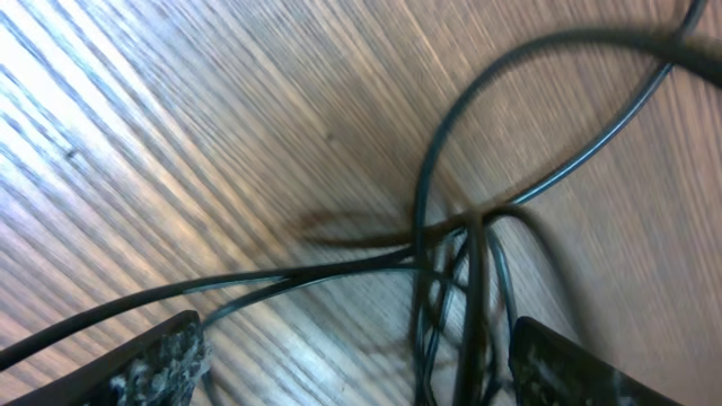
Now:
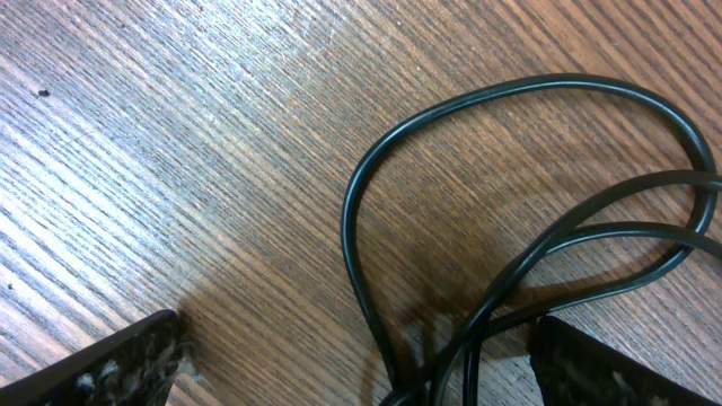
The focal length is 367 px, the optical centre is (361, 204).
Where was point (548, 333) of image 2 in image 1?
on the gripper
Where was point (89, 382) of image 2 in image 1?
on the gripper
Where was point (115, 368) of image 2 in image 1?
on the gripper
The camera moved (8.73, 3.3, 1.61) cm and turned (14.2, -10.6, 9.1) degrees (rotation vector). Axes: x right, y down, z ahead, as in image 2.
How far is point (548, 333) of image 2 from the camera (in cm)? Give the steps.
Same point in image 1: it moves with the camera, so can't triangulate
Depth by eye ≈ 8.9 cm
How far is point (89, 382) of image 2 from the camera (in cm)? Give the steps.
Same point in image 1: it moves with the camera, so can't triangulate
Depth by eye ≈ 6.4 cm
